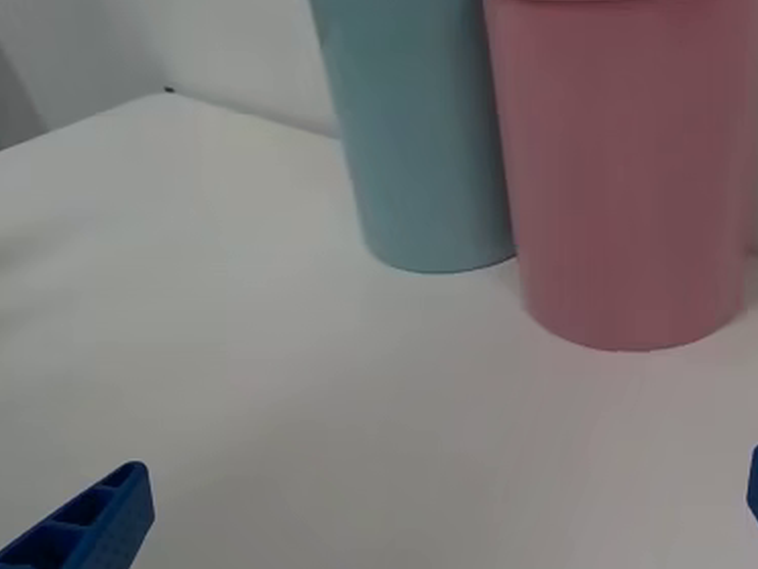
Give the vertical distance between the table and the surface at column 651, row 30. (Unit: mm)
Its height is 202 millimetres.

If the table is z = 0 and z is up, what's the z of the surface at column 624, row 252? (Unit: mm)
Its height is 72 millimetres.

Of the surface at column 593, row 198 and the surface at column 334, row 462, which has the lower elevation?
The surface at column 334, row 462 is lower.

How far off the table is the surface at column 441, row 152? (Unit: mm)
Its height is 100 millimetres.

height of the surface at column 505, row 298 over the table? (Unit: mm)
Its height is 0 millimetres.

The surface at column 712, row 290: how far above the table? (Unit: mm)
Its height is 33 millimetres.

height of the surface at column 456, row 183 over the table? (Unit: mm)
It's 75 millimetres up.

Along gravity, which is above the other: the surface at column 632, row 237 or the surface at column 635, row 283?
The surface at column 632, row 237 is higher.

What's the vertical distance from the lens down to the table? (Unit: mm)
It's 319 millimetres up.

